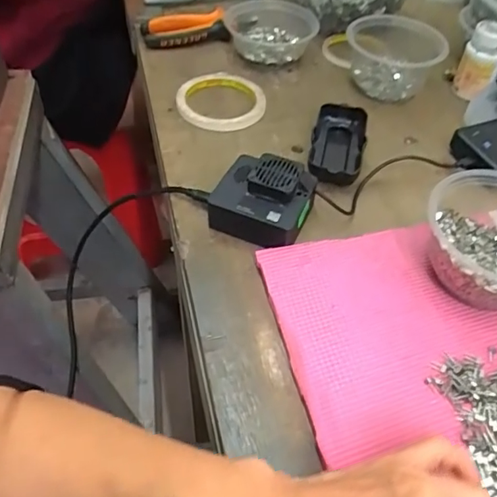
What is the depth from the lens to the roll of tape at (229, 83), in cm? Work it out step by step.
Edges: (175, 102), (266, 102)
Real size across the view: about 10.2 cm
Size in pixels = 266 - 175 = 91 px
Focal length: about 510 px
Depth = focal length * real size / size in pixels = 510 * 10.2 / 91 = 57.2 cm
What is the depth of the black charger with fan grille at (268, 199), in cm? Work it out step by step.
Edges: (218, 183), (307, 216)
Real size across the view: about 8.3 cm
Size in pixels = sqrt((307 - 218)^2 + (216 - 183)^2) = 95 px
Depth = focal length * real size / size in pixels = 510 * 8.3 / 95 = 44.6 cm
